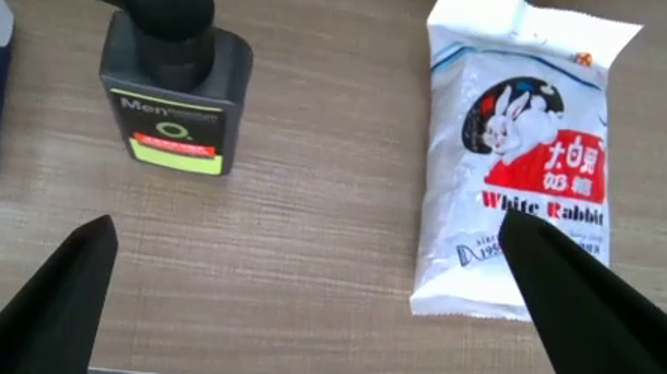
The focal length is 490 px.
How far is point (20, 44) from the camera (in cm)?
30.4
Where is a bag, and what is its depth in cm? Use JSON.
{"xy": [525, 57], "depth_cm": 31.1}
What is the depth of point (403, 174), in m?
0.326
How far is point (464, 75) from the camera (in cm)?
30.3
